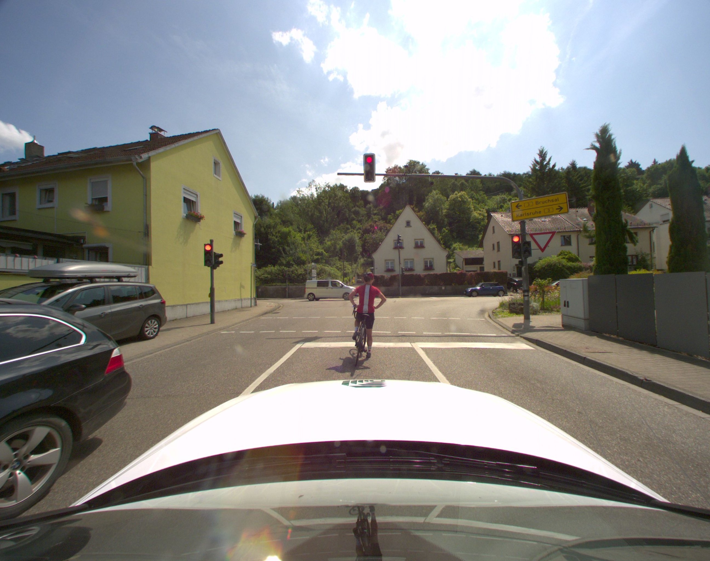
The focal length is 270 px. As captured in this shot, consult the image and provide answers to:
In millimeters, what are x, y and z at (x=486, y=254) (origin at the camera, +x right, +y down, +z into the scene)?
(20485, -3852, 43136)

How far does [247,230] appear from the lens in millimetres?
17273

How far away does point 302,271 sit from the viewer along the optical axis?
3425 cm

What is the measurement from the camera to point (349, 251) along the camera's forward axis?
2191 inches

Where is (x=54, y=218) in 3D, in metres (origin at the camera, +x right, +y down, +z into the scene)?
(-12.72, -2.48, 11.08)

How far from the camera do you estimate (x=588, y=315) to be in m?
7.01

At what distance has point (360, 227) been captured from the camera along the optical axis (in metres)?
75.0

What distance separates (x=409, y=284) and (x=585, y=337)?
23893 mm

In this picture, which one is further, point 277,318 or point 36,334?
point 277,318

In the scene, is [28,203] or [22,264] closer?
[22,264]

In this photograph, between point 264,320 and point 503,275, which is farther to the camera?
point 503,275

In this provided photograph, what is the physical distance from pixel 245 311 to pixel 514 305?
43.3 ft

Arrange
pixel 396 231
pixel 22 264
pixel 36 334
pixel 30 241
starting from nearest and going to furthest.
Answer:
pixel 36 334 < pixel 22 264 < pixel 30 241 < pixel 396 231

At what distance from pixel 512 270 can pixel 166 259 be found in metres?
36.2

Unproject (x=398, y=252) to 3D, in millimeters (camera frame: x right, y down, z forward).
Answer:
(5196, -3563, 35683)

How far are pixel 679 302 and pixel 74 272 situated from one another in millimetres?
12077

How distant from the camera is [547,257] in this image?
33.8 meters

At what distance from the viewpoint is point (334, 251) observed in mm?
55441

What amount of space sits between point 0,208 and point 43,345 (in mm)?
16664

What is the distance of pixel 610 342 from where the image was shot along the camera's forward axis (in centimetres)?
568

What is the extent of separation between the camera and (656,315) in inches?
202

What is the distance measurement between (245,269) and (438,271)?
83.3 ft

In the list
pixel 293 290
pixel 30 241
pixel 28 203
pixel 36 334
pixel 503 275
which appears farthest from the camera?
pixel 293 290
